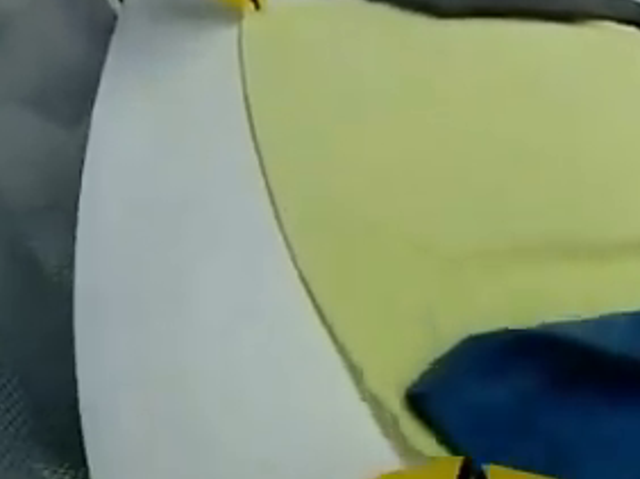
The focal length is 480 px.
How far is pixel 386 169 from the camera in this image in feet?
0.77

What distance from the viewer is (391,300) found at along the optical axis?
7.39 inches

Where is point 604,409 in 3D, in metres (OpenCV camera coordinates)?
(0.102, 0.065, 0.147)

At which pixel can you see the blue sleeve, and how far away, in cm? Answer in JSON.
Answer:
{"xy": [618, 380], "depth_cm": 15.3}

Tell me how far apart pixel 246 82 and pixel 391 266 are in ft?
0.53

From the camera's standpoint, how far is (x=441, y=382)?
0.16m

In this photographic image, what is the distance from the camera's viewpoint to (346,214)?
0.712 feet

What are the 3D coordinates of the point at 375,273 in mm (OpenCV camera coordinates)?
(23, 14, 196)

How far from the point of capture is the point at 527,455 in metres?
0.14

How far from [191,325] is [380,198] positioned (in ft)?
0.34

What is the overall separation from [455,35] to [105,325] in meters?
0.30

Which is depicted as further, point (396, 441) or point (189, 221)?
point (189, 221)

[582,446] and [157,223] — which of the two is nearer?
[582,446]

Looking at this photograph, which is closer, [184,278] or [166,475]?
[166,475]

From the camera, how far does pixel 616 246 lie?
0.641 feet

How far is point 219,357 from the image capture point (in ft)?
0.58

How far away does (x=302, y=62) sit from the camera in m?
0.30

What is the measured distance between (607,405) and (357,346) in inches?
3.83
